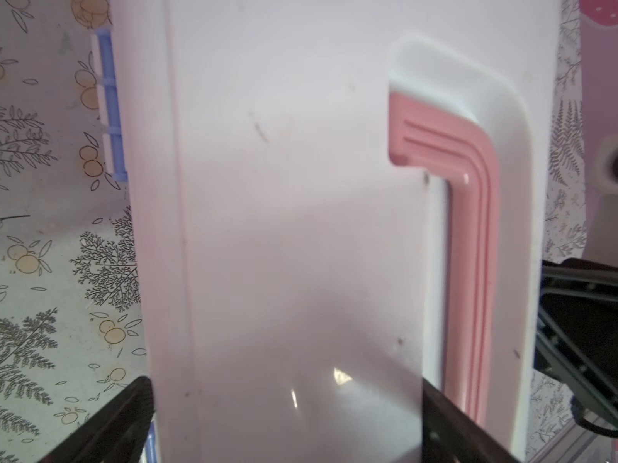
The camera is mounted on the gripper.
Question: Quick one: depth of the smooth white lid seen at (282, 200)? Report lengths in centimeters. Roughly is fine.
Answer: 6 centimeters

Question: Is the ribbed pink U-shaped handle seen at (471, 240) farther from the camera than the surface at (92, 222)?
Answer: no

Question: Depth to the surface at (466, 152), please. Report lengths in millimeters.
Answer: 82 millimeters

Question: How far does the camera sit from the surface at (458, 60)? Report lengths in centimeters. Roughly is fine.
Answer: 8 centimeters

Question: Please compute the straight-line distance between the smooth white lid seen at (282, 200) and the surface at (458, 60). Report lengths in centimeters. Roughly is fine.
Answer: 6 centimeters

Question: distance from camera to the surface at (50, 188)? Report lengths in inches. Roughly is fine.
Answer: 5 inches

